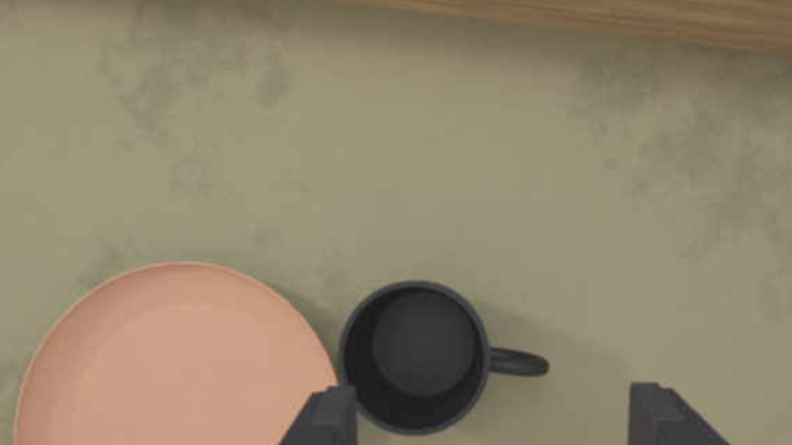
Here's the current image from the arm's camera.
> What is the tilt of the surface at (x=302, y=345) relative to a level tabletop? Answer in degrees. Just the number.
23
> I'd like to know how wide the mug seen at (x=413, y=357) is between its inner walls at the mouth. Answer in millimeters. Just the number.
83
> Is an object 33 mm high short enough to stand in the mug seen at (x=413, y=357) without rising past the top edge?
Yep
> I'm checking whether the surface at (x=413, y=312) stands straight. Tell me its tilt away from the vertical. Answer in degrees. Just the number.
90
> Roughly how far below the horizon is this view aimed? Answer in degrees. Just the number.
82
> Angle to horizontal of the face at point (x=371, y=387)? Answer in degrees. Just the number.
85
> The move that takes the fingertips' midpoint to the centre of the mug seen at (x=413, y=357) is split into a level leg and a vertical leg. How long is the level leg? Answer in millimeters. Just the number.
45
